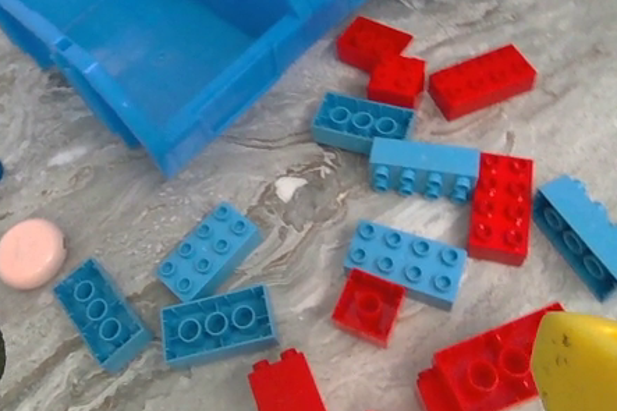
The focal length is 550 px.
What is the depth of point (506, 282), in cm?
31.2
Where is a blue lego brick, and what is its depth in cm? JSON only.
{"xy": [598, 248], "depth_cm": 28.3}
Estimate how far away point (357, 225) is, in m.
0.350
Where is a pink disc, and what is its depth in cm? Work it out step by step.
Position in the image: (28, 258)
Endpoints: (4, 280), (57, 227)
Size in the image = √((57 − 4)² + (280 − 227)²) = 75 px
True size ≈ 4.7 cm
Distance = focal length × true size / size in the image = 550 × 4.7 / 75 = 34.5 cm
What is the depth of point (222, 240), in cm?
33.8
